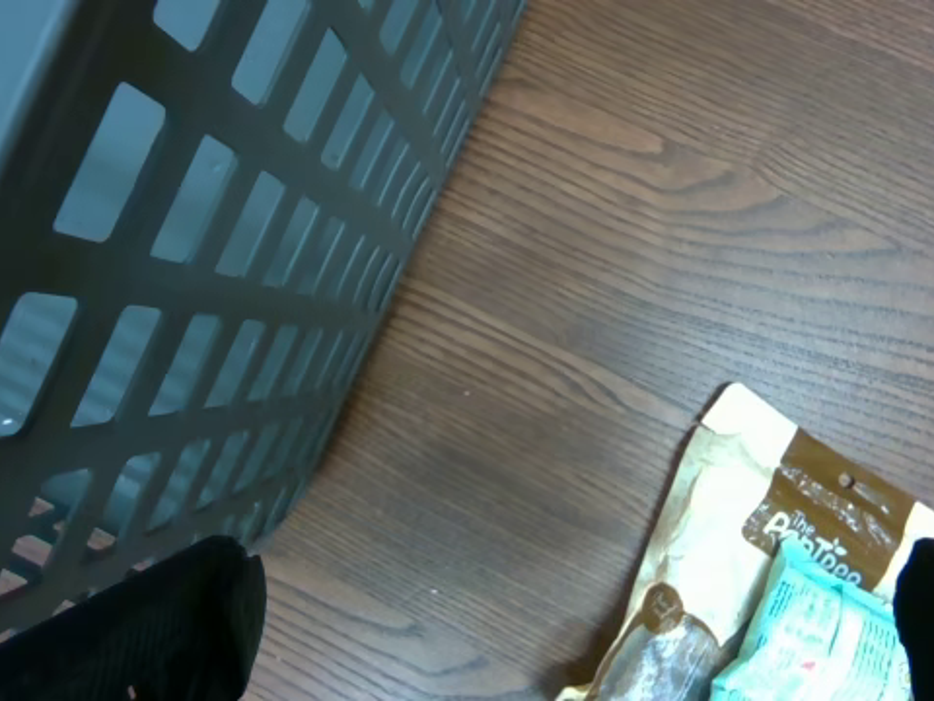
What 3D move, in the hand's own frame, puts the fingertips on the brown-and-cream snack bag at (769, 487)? right: 104 millimeters / down: 123 millimeters / forward: 178 millimeters
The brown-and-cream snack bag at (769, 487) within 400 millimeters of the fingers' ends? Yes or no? yes
